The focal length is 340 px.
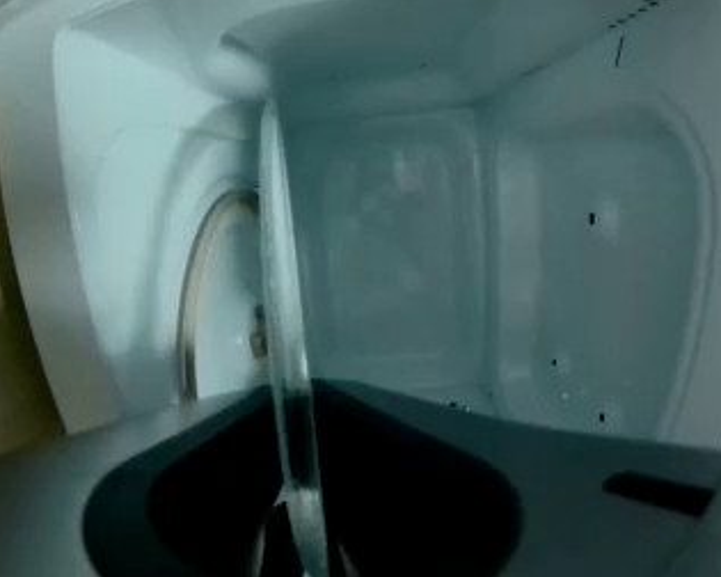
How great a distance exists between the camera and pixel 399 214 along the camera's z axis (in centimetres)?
31.1

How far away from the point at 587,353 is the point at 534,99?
0.515 feet

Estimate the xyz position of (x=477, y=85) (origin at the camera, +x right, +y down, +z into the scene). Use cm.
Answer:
(8.7, -13.6, 21.4)

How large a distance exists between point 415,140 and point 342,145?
65 millimetres

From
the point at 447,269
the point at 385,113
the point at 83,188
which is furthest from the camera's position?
the point at 447,269

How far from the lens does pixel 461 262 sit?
12.84 inches

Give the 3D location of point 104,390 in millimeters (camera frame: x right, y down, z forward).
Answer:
(-80, 37, 93)

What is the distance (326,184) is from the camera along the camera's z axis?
0.29 meters

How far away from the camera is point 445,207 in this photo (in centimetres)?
30.9

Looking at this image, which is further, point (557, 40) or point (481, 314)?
point (481, 314)

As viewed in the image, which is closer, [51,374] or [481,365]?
[51,374]

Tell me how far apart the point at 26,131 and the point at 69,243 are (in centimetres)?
3.3

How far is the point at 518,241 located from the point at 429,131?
11.9 cm

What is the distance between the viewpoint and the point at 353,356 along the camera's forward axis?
355 millimetres

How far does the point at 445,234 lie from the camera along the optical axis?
318 millimetres

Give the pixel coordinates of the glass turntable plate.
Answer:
[287,294]

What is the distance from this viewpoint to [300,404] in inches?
4.24

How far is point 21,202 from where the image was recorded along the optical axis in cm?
6.3
